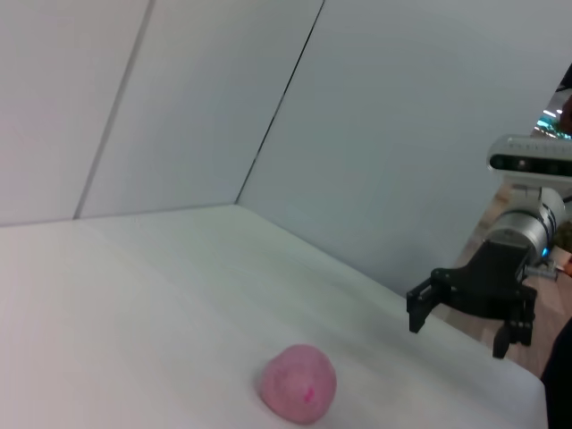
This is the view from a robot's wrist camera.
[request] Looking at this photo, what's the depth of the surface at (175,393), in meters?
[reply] 0.444 m.
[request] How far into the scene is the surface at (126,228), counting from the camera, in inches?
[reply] 28.0 in.
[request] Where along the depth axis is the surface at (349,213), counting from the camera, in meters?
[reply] 0.964 m.
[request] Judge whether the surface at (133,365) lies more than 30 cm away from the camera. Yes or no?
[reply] Yes.
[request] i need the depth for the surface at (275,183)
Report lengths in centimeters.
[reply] 101.4 cm.
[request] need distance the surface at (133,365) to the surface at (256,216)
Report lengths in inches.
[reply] 22.5 in.
